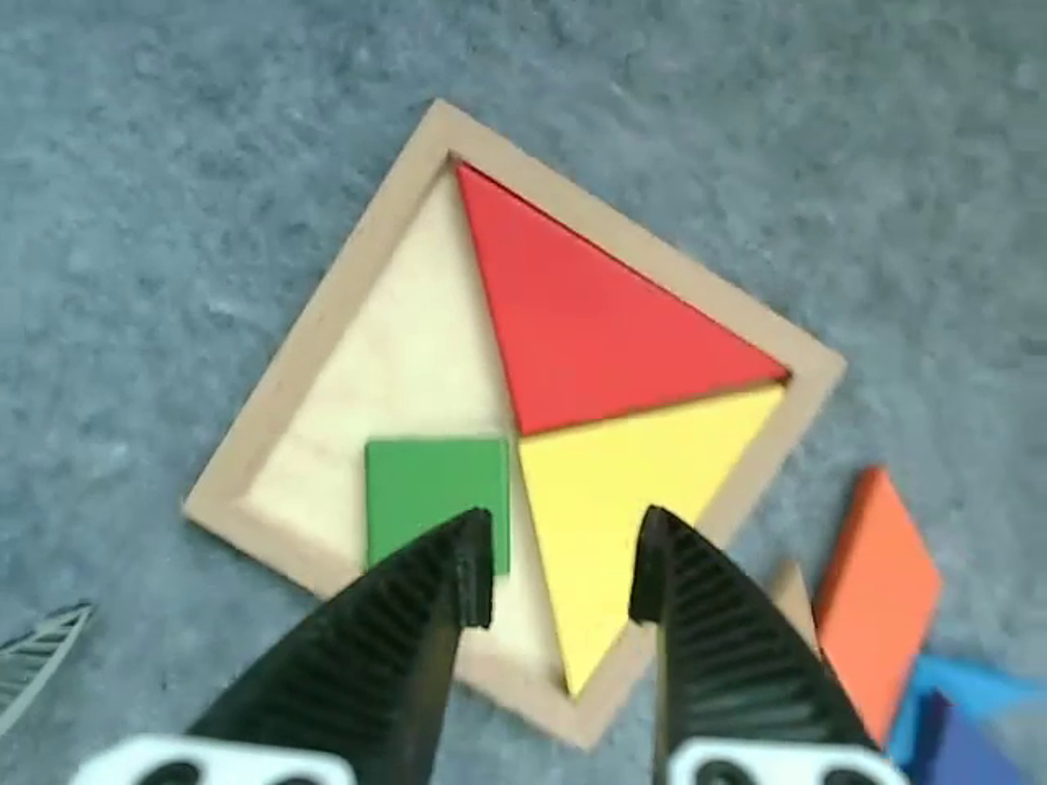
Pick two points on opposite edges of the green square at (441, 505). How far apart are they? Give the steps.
Actual span ≈ 3.6 cm
Edge pixels: (365, 505), (509, 505)
Apparent span = 509 - 365 = 144 px
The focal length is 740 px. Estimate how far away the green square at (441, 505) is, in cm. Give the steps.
Distance from the camera = focal length * actual span / apparent span = 740 * 3.6 / 144 = 18.5 cm
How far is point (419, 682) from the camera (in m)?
0.088
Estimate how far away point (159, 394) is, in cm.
19.2
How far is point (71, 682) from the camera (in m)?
0.197
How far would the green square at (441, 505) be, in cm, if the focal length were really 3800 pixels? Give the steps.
Distance from the camera = focal length * actual span / apparent span = 3800 * 3.6 / 144 = 95.0 cm
